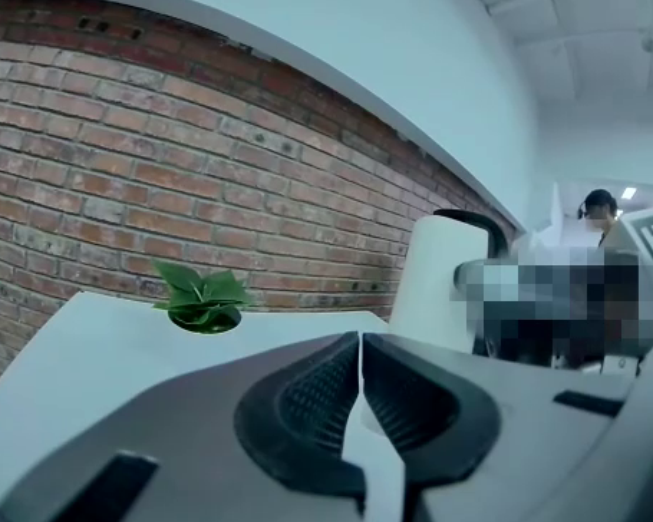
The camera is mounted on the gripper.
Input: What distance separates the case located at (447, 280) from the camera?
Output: Estimated at 0.144 meters.
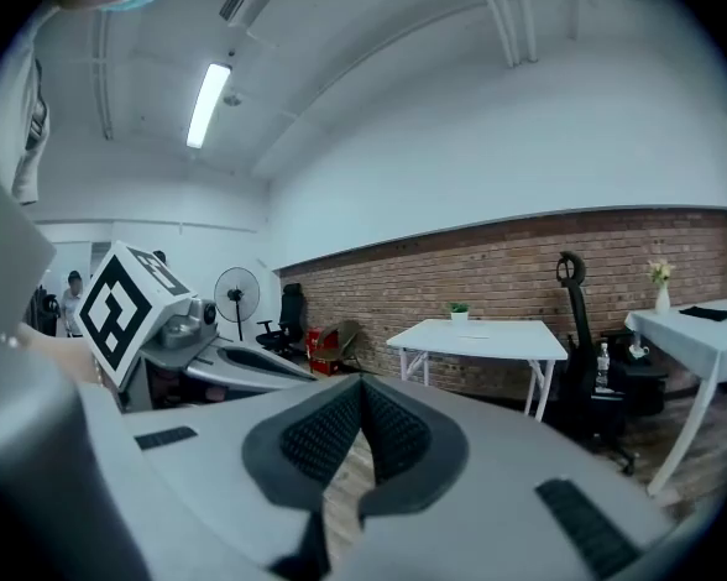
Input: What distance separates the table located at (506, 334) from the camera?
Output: Estimated at 0.823 meters.
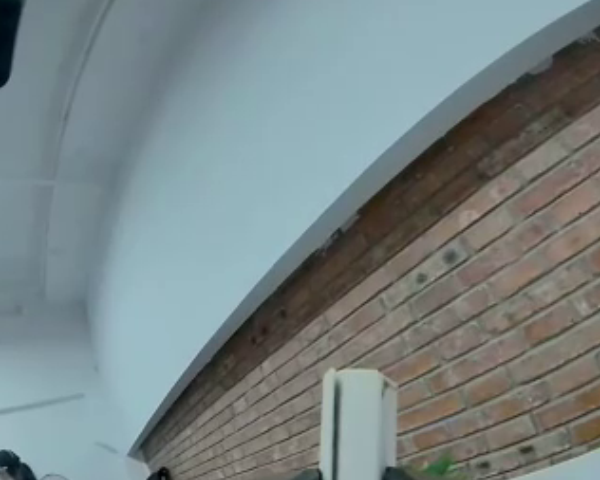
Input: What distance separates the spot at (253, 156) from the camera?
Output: Estimated at 0.934 meters.
